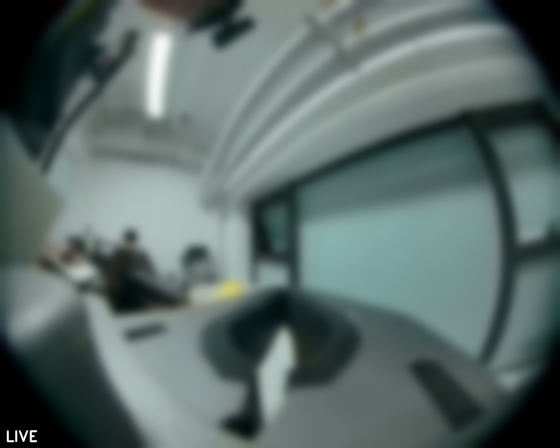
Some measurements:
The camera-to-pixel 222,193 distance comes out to 7.5 ft.
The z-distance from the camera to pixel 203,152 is 7.4 ft.
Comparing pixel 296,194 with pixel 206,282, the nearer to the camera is pixel 296,194.
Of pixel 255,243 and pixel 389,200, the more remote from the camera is pixel 255,243.
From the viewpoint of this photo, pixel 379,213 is 2.6 ft away.
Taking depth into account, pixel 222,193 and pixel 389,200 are 8.0 ft apart.
